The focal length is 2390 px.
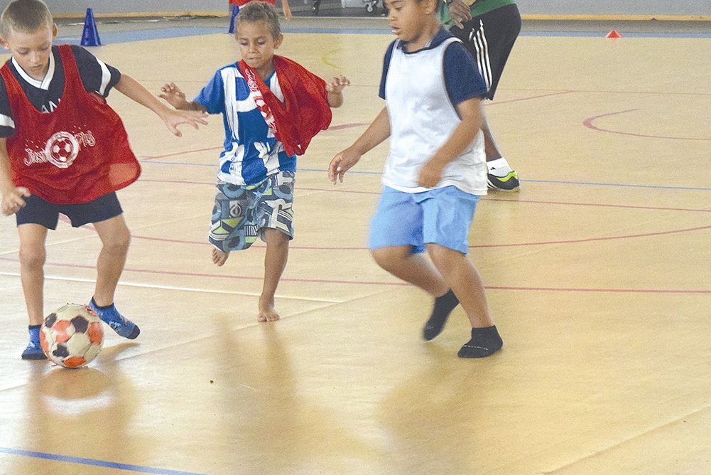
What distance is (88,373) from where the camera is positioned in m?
8.64

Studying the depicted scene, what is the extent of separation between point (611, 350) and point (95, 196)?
206cm

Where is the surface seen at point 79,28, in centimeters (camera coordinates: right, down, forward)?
(-451, -341, 3917)

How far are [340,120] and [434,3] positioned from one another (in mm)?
11160

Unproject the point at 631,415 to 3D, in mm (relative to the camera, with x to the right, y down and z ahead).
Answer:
(861, 555, 7463)

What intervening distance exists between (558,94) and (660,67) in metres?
4.04

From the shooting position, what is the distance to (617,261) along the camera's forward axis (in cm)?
1118

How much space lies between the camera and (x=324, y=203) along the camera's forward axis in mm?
13951

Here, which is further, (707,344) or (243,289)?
(243,289)

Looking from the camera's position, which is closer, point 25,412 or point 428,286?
point 25,412

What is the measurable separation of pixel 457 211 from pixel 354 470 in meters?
2.10

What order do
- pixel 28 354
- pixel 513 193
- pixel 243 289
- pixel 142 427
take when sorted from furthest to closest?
pixel 513 193 → pixel 243 289 → pixel 28 354 → pixel 142 427

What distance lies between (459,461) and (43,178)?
2.81 metres

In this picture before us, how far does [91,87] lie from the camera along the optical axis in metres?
9.17

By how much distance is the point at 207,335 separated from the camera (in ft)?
30.8

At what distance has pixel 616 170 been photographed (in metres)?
15.4

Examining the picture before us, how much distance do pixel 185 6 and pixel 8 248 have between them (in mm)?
31955

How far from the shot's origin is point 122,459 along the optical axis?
23.0 ft

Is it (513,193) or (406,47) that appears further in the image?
(513,193)

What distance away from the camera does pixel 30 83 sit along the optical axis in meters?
8.96

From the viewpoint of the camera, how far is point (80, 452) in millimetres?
7125

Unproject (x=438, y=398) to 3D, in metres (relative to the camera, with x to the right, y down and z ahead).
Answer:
(0.27, 0.53, 7.89)

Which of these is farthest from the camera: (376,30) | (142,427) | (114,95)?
(376,30)
